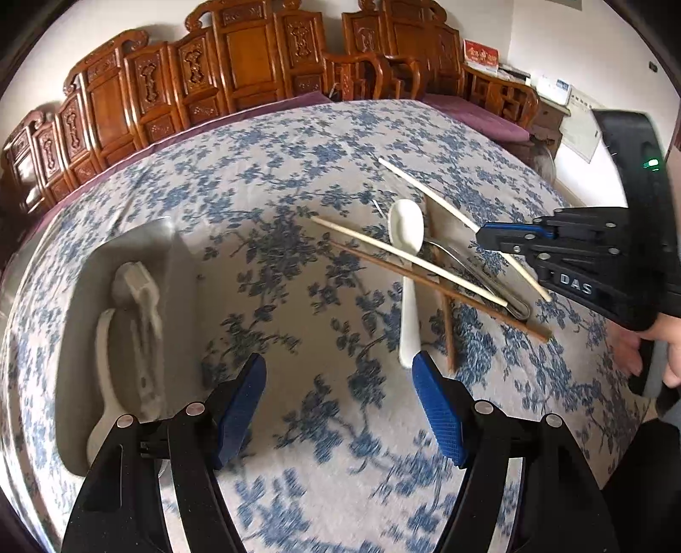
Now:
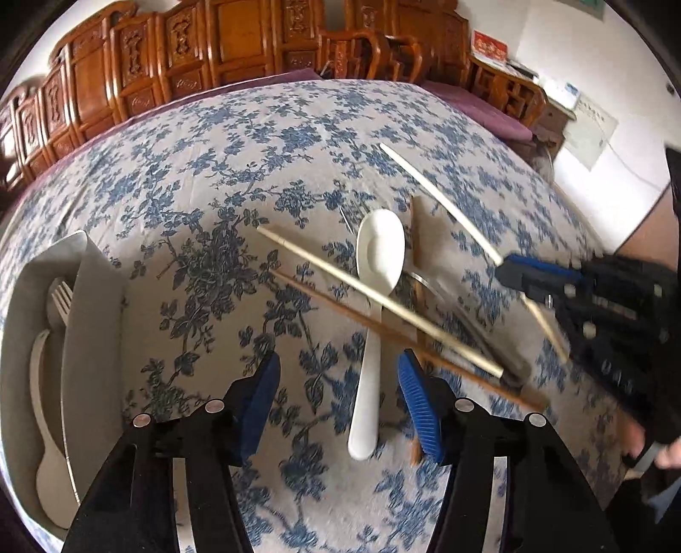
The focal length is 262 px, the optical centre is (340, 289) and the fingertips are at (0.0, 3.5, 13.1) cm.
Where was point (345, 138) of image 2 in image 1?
[366, 152]
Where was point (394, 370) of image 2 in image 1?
[426, 304]
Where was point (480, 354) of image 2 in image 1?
[488, 292]
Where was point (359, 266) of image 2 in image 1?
[392, 239]
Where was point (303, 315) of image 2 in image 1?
[355, 272]
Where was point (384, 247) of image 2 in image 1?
[409, 224]
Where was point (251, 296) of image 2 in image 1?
[313, 263]
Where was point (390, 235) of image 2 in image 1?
[412, 215]
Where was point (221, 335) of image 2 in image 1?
[293, 291]
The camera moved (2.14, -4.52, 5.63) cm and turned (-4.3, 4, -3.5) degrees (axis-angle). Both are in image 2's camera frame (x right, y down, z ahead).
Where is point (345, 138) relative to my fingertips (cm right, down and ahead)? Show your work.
Match in image 1: (366, 152)
Lens distortion: too large to triangulate
Estimated depth ≈ 27.4 cm
Right of the camera ≈ 0.6 cm
Down from the camera ≈ -17.9 cm
From the fingertips = (right, down, depth) − fingertips = (0.6, -17.9, 27.4) − (0.0, 3.5, 13.1) = (0.6, -21.4, 14.3) cm
Would the fingertips close on that exact spot? no
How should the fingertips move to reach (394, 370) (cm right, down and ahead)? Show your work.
Match in image 1: (426, 304)
Lens distortion: small
With the camera's turn undone = (426, 304) rotated by (4.3, -4, 3.5) degrees = (406, 289)
Shift in y = 289 − 370 = -81 px
Pixels from centre = 289 − 289 = 0 px
Depth = (focal length × move down − pixels from centre × move ahead) ÷ shift = (262 × (-4.52) − 0 × 5.63) ÷ (-81) = (-1184.24 − 0) ÷ (-81) = -1184.24 ÷ (-81) = 14.6 cm
Right of the camera ≈ 3.2 cm
Down from the camera ≈ 4.8 cm
From the fingertips = (right, down, depth) − fingertips = (3.2, 4.8, 14.6) − (0.0, 3.5, 13.1) = (3.2, 1.3, 1.5) cm
Would the fingertips close on that exact spot? maybe
